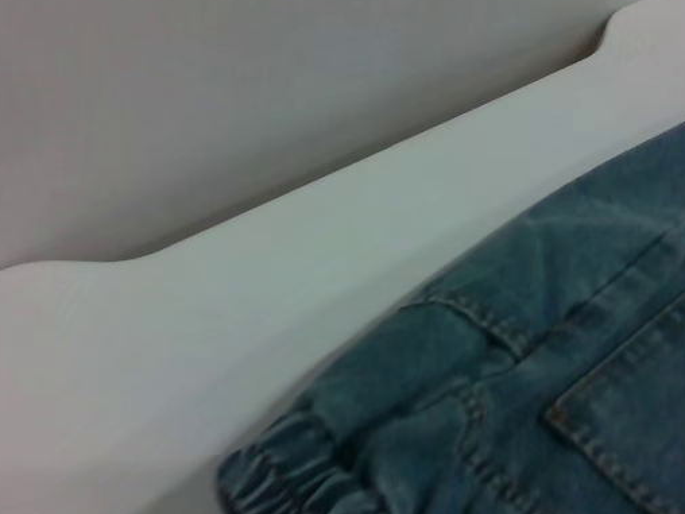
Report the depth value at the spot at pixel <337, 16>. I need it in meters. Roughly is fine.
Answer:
0.37m
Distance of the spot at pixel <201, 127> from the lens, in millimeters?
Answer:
367mm
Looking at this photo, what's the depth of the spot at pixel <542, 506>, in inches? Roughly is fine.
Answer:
11in
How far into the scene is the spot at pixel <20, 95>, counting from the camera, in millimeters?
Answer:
297mm
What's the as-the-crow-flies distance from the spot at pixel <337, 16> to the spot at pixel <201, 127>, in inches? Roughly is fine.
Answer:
3in
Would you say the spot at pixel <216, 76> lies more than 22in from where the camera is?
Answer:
no
